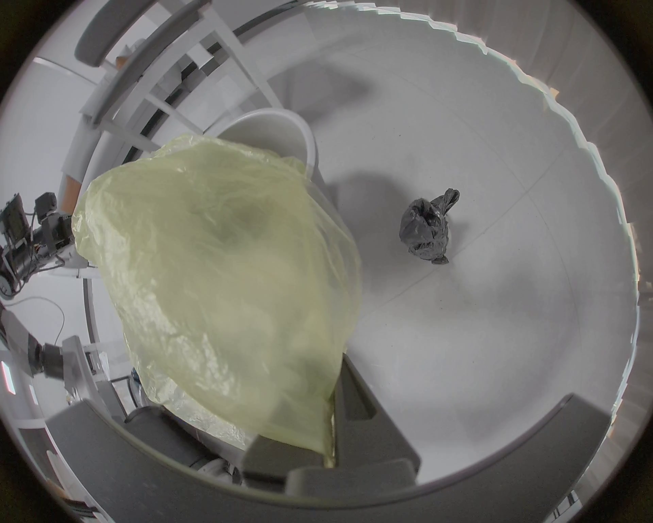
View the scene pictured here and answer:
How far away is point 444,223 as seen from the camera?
0.21 meters

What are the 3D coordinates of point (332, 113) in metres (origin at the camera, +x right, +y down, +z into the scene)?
(0.017, -0.442, 0.433)

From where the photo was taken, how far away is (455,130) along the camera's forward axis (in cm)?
33.6

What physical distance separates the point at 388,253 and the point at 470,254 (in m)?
0.18

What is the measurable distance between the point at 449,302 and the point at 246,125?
1.617ft

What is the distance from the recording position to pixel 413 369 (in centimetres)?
32.8

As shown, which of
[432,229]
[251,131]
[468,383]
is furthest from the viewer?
[468,383]

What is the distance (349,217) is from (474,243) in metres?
0.29

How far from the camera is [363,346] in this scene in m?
0.36

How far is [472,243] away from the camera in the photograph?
0.32m

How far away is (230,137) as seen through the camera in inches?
8.83

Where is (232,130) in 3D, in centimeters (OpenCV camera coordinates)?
(-14.7, -20.3, 21.6)

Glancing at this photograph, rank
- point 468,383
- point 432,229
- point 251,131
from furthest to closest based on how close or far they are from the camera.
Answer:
point 468,383 > point 251,131 > point 432,229

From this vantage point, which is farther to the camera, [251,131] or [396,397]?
[396,397]

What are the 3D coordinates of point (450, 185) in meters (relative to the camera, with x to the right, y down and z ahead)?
(0.286, -0.175, 0.337)

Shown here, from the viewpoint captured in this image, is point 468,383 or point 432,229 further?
point 468,383

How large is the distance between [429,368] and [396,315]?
5.85 inches

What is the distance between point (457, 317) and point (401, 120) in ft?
1.68

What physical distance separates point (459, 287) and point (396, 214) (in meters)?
0.21

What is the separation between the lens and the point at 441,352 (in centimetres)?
31.5

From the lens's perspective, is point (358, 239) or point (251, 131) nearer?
point (251, 131)

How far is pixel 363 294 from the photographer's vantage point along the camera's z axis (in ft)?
1.21

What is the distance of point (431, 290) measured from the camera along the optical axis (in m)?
0.33
